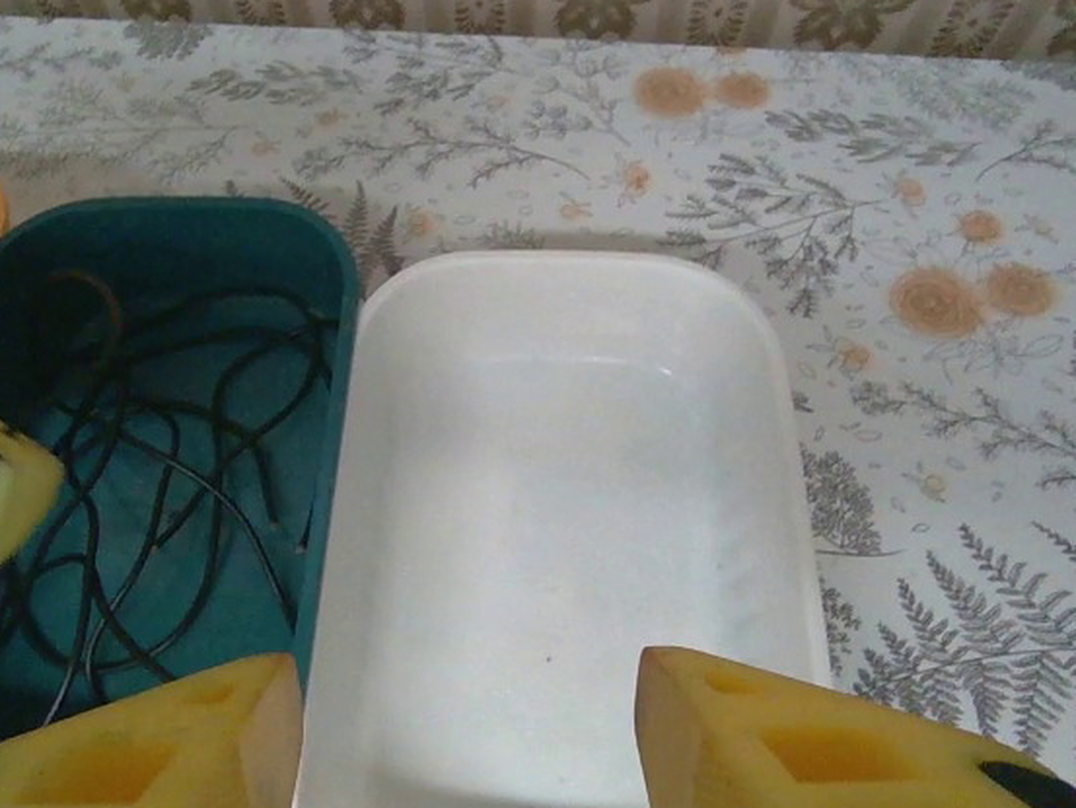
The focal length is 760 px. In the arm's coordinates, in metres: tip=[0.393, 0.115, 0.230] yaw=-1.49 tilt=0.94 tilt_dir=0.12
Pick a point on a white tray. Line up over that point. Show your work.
White tray: pixel (549, 518)
Spot straight below the gripper: (501, 773)
Error right in the picture ≈ 0.025 m
Error up in the picture ≈ 0.095 m
Picture right, in the arm's axes = (cos(yaw), sin(yaw)) = (cos(-1.49), sin(-1.49)) = (0.081, -0.997)
Picture up, in the arm's axes = (-sin(yaw), cos(yaw)) = (0.997, 0.081)
Move = error right * picture right + error up * picture up = 0.025 * (0.081, -0.997) + 0.095 * (0.997, 0.081) = (0.097, -0.017) m
New position = tip + move = (0.393, 0.115) + (0.097, -0.017) = (0.490, 0.098) m
Length of the move = sqrt(0.097^2 + (-0.017)^2) = 0.098 m
Lined up to begin with (within 0.02 m)? 0.098 >= 0.02, so no
